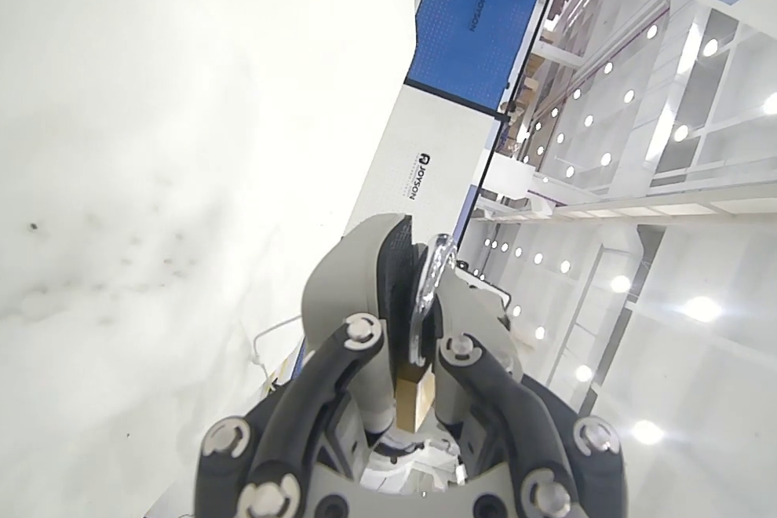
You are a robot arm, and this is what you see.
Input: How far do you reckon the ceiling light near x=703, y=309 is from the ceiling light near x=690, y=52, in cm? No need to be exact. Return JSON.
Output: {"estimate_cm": 303}
